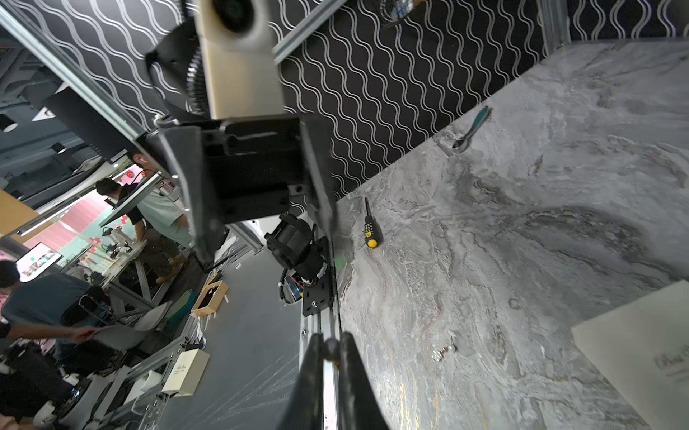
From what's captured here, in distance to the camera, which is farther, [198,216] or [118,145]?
[118,145]

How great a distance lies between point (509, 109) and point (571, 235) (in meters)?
0.362

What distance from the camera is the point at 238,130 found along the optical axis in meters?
0.145

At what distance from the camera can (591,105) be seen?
0.422m

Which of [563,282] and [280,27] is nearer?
[563,282]

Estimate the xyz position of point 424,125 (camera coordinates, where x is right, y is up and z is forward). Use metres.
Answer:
(0.275, 0.241, 0.734)

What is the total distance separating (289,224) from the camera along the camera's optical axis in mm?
492

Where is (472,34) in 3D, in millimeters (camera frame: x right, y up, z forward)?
(361, 428, 628)

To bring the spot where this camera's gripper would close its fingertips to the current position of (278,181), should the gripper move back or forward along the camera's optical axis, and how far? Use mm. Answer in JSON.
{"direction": "forward", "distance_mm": 79}

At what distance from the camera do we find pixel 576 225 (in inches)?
12.28

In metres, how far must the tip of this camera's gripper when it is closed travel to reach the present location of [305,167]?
0.113

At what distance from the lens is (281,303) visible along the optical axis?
1.898 feet

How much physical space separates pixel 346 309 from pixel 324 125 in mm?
362

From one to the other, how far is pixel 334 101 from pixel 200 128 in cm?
59.7

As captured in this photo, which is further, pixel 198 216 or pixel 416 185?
pixel 416 185

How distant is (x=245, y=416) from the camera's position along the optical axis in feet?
1.385

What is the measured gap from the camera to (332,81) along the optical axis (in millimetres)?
661

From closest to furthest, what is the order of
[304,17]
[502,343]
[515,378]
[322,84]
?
[515,378] < [502,343] < [304,17] < [322,84]

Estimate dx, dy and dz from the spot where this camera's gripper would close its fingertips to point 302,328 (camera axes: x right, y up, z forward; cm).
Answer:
(-6.3, -16.8, 38.5)

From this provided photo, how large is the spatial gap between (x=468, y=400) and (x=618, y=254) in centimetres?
22.6

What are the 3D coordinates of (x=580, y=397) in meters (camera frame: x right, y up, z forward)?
(0.223, -0.158, 0.217)

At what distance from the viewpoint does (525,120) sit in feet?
1.628

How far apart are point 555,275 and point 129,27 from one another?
3.011ft

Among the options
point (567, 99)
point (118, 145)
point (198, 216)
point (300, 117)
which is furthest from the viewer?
point (118, 145)

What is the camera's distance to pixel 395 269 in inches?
17.38

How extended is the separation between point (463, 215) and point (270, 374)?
1.470 ft

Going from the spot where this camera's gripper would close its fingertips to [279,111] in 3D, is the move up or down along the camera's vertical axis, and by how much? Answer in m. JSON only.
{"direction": "up", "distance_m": 0.113}
